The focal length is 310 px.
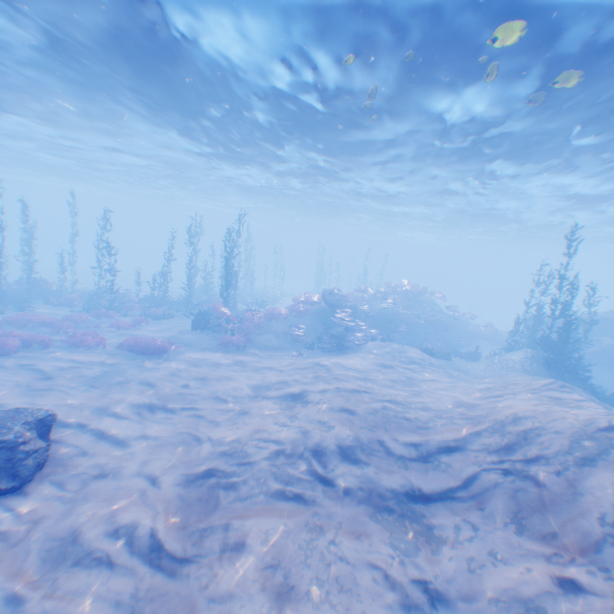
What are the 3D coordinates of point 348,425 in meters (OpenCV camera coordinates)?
(1.19, 3.38, 8.75)

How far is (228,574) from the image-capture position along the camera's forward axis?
16.3 ft

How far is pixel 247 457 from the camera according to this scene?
25.7 feet

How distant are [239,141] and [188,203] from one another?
3946 centimetres

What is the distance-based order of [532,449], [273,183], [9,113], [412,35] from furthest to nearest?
[273,183], [9,113], [412,35], [532,449]

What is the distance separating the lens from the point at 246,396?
458 inches

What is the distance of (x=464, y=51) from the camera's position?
976 cm

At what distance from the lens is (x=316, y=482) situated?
6.87 m

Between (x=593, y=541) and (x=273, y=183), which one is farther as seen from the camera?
(x=273, y=183)

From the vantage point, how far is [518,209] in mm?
29078

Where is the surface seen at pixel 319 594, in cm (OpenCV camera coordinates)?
(20, 444, 475)

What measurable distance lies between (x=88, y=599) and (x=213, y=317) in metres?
15.4

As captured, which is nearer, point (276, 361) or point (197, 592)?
point (197, 592)

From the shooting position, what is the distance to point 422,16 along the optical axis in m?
8.66

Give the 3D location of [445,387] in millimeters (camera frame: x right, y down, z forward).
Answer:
(5694, 3290, 12609)

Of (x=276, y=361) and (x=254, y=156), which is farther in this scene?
(x=254, y=156)

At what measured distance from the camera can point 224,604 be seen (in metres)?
4.55

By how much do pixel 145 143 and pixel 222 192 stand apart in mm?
16537

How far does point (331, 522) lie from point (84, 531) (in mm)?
4604

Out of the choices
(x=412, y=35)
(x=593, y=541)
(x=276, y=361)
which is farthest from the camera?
(x=276, y=361)

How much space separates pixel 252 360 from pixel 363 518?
35.6 feet

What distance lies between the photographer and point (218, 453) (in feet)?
26.5

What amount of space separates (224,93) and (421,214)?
29.2m
